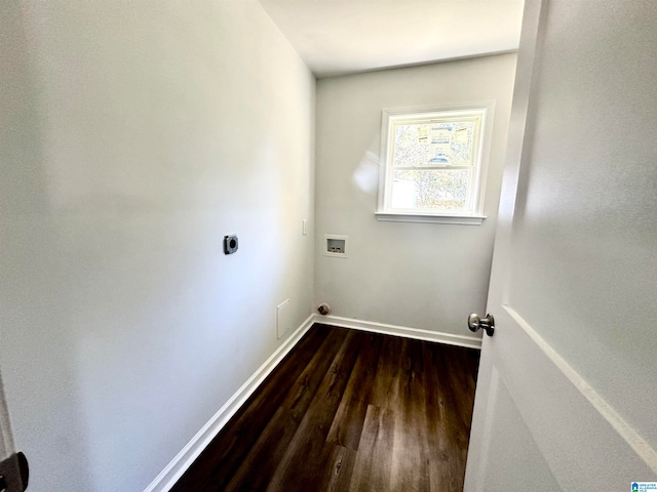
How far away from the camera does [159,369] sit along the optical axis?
1.07 metres

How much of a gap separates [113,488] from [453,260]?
2.41 m

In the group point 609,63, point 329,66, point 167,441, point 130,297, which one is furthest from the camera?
point 329,66

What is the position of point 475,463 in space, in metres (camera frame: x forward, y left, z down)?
(0.87, -0.50, 0.74)

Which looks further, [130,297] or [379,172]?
[379,172]

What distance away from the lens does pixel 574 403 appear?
0.42 metres

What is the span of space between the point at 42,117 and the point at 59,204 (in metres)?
0.23

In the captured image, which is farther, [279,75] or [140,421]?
[279,75]

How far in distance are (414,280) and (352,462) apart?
151 centimetres

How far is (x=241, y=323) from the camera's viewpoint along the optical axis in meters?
1.58

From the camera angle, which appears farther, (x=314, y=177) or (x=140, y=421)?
(x=314, y=177)

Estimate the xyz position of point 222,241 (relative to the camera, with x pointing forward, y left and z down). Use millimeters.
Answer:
(1373, 568, -25)

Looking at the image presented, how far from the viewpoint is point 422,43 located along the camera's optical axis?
183cm

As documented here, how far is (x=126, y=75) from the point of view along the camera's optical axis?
2.85 feet

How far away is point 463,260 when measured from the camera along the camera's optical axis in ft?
7.33

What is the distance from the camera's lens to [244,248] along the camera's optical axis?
1.56 metres

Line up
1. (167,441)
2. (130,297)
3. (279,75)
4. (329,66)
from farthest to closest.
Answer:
1. (329,66)
2. (279,75)
3. (167,441)
4. (130,297)

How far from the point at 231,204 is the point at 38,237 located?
80 centimetres

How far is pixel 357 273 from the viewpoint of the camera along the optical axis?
8.34 feet

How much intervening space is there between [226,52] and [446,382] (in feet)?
8.07

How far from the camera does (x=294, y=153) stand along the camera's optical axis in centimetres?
210

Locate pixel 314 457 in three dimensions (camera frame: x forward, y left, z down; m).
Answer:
(1.28, 0.07, 1.06)

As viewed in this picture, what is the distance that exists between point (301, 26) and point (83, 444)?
2.33 meters
